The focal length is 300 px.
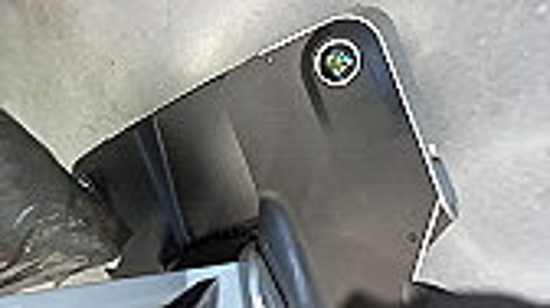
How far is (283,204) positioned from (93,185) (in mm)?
403

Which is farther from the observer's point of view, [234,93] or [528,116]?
[528,116]

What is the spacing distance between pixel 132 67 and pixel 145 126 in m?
0.35

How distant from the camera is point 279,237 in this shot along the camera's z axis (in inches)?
15.88

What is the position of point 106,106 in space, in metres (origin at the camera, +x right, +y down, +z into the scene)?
(-0.496, -0.141, 0.874)

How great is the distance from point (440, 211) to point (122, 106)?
0.83 m

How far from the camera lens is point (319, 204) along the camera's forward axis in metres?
0.40

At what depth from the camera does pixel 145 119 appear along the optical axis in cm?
55.3

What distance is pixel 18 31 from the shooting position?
0.91m

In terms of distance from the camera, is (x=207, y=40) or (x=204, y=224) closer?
(x=204, y=224)

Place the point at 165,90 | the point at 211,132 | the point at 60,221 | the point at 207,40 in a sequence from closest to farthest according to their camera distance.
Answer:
1. the point at 60,221
2. the point at 211,132
3. the point at 207,40
4. the point at 165,90

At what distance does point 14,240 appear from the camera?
0.37 meters

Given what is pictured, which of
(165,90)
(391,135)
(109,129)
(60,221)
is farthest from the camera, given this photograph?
(109,129)

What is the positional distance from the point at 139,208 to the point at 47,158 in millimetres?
174

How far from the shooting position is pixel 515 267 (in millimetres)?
606

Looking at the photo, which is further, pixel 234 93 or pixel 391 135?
pixel 234 93

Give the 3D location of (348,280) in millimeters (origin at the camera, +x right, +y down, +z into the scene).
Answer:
(100, 170, 397)

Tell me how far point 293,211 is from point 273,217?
0.03 meters

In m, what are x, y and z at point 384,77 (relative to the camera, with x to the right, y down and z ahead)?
(0.127, -0.089, 0.340)

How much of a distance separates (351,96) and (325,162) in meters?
0.09

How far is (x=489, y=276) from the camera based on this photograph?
2.062 ft

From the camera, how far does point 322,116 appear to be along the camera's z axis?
376 mm

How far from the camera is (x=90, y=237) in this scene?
447 mm
